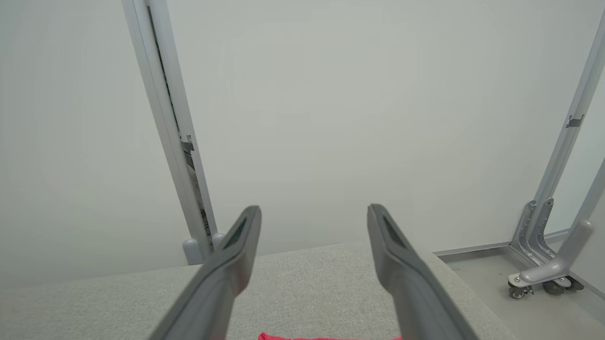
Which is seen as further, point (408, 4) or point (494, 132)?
point (494, 132)

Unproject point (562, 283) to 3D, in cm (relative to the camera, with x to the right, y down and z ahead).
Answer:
(73.9, 32.0, 67.8)

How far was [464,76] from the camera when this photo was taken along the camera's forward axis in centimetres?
61.0

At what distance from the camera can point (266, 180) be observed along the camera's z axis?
2.118 feet

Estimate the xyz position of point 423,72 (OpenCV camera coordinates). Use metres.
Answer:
(0.270, -0.217, 0.596)

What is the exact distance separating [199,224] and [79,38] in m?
0.437

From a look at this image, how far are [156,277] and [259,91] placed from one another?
39.4 centimetres

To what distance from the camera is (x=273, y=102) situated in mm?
580

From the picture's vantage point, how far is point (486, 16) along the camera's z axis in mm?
567

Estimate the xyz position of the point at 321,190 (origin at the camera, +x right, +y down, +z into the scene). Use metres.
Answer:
(0.048, 0.054, 0.677)

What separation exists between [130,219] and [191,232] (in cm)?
13.9

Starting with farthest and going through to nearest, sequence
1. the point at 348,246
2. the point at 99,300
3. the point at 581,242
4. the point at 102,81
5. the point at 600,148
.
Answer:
1. the point at 600,148
2. the point at 581,242
3. the point at 102,81
4. the point at 348,246
5. the point at 99,300

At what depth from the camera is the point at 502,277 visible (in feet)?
2.508

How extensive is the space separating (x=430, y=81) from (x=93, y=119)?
0.713m

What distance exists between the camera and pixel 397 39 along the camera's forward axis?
563 millimetres

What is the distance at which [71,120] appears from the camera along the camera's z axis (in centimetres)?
52.4

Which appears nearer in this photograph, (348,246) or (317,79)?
(348,246)

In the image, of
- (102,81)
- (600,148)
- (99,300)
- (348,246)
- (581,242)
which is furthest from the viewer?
(600,148)

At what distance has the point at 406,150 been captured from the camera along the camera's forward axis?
66.4 cm

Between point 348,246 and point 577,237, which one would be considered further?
point 577,237

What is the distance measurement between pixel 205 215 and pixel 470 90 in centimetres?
71.6

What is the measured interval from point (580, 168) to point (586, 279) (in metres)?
0.333

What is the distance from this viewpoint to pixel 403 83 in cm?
60.0
